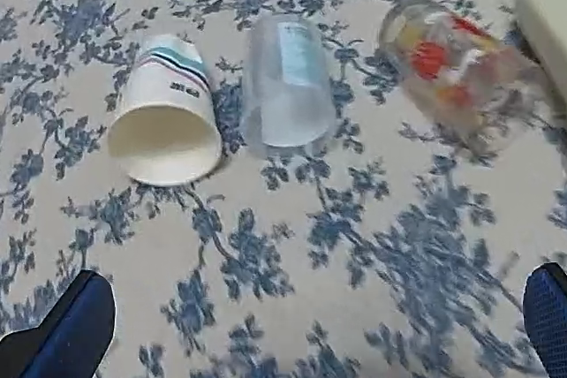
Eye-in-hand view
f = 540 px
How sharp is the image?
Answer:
Somewhat blurry
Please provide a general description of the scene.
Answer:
Three cups lie on their sides on a pale fabric printed with blue flowers. One is white with coloured stripes, one is translucent, and one is clear with red and yellow decoration. The dark blue tips of a gripper enter from the lower left and lower right, and part of a pale object is visible at the upper right.
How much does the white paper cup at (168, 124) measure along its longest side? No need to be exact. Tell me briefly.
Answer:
Somewhere around 90 mm.
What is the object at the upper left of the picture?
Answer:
A white cup with coloured stripes
